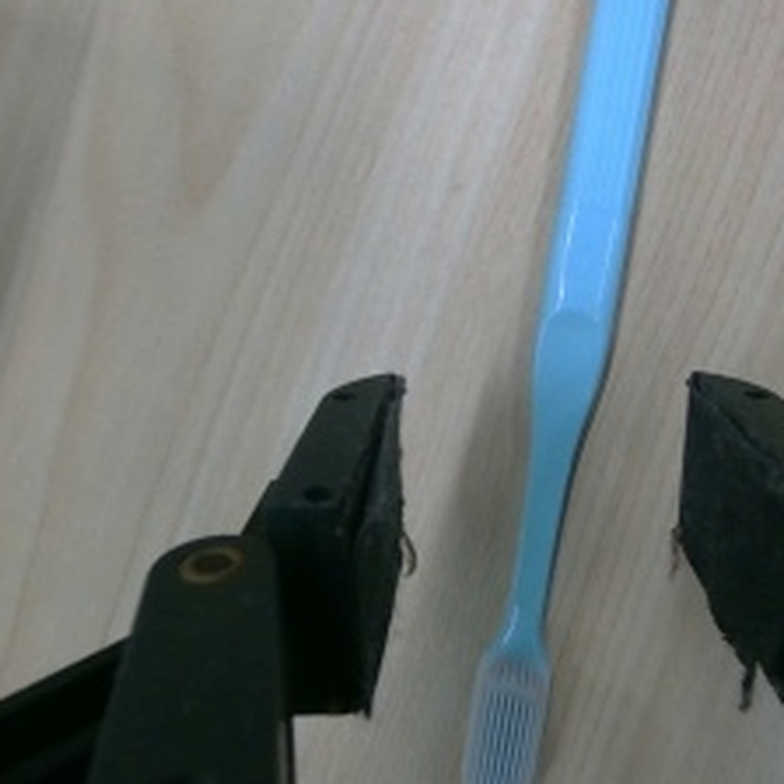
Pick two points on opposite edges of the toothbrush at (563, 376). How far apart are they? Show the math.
Real size ≈ 1.2 cm
Opposite edges: (534, 371), (599, 383)
Size in pixels = √((599 − 534)² + (383 − 371)²) = 66 px
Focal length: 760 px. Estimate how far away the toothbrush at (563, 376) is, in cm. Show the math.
Distance from the camera = focal length × real size / size in pixels = 760 × 1.2 / 66 = 13.8 cm
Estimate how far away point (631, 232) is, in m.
0.135
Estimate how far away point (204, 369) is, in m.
0.146
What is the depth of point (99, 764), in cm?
4.7
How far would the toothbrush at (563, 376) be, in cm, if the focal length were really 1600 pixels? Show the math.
Distance from the camera = focal length × real size / size in pixels = 1600 × 1.2 / 66 = 29.1 cm
